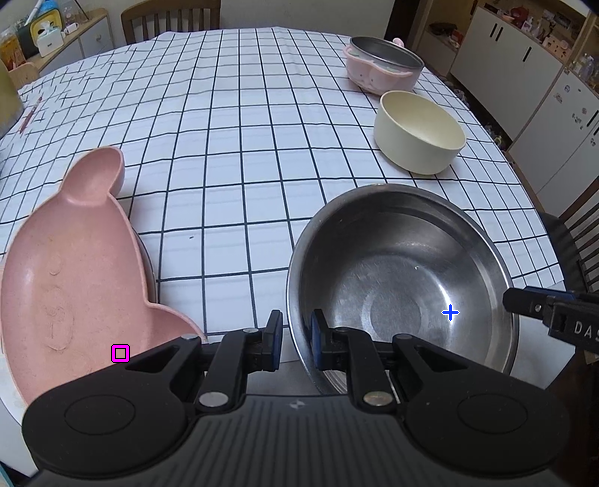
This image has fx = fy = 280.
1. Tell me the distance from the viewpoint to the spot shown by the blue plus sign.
Measured from the camera, the spot shown by the blue plus sign is 199 mm away.
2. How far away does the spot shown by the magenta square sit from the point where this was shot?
The depth of the spot shown by the magenta square is 151 mm.
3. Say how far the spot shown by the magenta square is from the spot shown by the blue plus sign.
The straight-line distance between the spot shown by the magenta square and the spot shown by the blue plus sign is 248 mm.
